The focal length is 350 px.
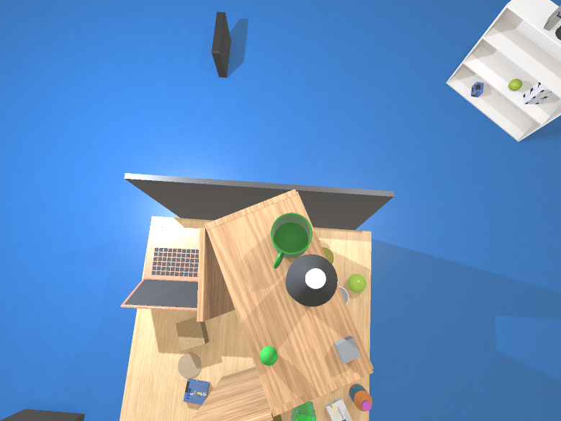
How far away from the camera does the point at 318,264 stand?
56.9 centimetres

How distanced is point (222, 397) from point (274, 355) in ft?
1.280

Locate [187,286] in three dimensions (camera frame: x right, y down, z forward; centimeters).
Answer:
(-36.4, 29.8, 137.6)

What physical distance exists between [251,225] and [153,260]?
2.490ft

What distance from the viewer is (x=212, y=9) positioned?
244.1cm

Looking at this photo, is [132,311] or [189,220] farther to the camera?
[132,311]

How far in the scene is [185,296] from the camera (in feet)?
4.288

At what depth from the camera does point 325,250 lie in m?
1.326

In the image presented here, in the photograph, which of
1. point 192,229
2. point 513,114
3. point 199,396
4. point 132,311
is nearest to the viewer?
point 199,396

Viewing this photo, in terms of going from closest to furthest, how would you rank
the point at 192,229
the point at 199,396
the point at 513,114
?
1. the point at 199,396
2. the point at 192,229
3. the point at 513,114

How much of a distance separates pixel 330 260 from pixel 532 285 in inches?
57.05

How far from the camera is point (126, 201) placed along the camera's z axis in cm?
213.8

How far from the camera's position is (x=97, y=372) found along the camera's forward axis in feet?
6.308

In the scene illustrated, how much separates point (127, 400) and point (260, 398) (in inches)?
28.55

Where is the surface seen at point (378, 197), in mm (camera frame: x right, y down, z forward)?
(349, -47, 1245)

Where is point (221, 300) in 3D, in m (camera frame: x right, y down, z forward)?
(-0.176, 0.269, 1.049)

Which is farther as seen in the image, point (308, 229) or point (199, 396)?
point (199, 396)

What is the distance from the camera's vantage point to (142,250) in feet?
6.790

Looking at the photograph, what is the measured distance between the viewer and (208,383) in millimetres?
1323

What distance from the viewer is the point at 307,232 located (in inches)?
32.92

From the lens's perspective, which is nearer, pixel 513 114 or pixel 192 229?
pixel 192 229

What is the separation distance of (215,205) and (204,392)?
74.6cm

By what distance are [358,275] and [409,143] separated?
1.177 m
